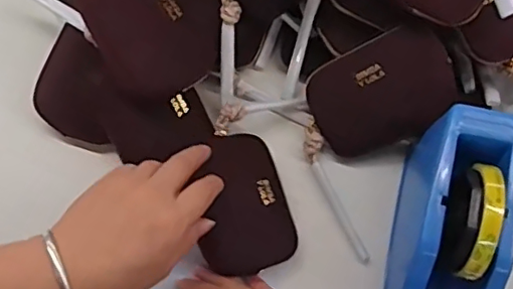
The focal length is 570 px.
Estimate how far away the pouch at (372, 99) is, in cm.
48.4
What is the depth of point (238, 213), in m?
0.460
